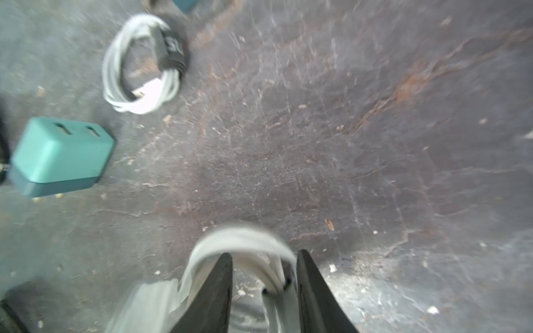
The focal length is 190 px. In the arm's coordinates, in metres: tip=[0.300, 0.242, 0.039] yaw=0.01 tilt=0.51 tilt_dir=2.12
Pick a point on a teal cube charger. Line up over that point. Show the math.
Teal cube charger: pixel (60, 157)
Where the gripper would land: (274, 243)
Error right in the picture ~ -0.135 m
Error up in the picture ~ 0.051 m
Picture right, in the arm's axes = (cos(yaw), sin(yaw)) = (cos(0.01), sin(0.01)) = (1.000, 0.010)
Picture up, in the arm's axes = (-sin(yaw), cos(yaw)) = (-0.010, 1.000)
Move = error right * picture right + error up * picture up = -0.135 * (1.000, 0.010) + 0.051 * (-0.010, 1.000) = (-0.136, 0.050) m
New position = tip + move = (0.300, 0.242) + (-0.136, 0.050) = (0.164, 0.292) m
Distance to move = sqrt((-0.136)**2 + 0.050**2) = 0.145 m
Lined up to begin with (within 0.02 m)? 0.145 >= 0.02, so no
